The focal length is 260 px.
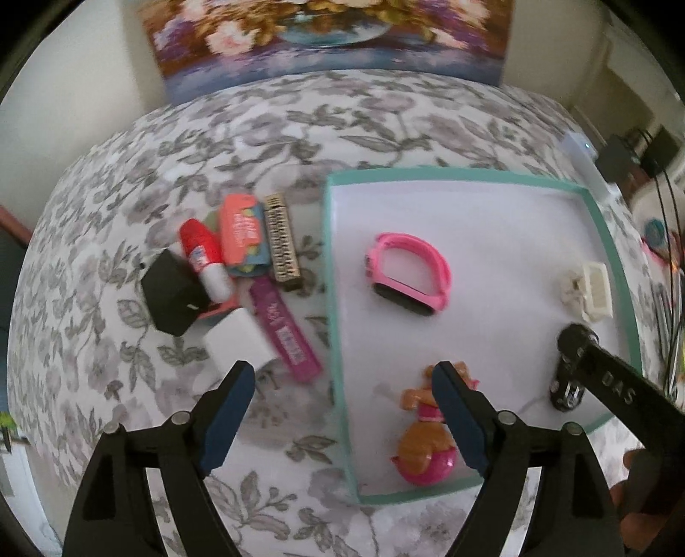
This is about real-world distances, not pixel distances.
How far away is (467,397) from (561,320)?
0.173 metres

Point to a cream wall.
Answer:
(64, 107)

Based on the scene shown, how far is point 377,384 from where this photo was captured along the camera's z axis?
16.9 centimetres

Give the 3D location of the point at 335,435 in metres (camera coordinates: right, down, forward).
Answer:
(-0.004, 0.097, 0.162)

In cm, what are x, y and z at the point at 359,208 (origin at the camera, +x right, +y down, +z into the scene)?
(1.5, -7.1, 20.9)

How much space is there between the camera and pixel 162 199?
0.241m

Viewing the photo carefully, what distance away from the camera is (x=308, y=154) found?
238 mm

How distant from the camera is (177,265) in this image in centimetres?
15.9

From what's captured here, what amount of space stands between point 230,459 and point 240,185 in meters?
0.246

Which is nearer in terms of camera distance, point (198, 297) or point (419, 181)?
point (198, 297)

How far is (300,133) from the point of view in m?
0.251

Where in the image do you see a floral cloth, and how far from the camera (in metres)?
(257,142), 0.253 metres

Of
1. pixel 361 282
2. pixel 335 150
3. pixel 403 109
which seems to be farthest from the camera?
pixel 403 109

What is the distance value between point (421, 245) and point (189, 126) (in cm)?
37.7

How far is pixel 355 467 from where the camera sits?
153mm

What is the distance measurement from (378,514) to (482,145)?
368 millimetres

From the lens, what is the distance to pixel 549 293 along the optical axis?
0.578 ft

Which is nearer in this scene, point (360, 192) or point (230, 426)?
point (230, 426)

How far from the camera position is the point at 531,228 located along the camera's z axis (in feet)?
0.641
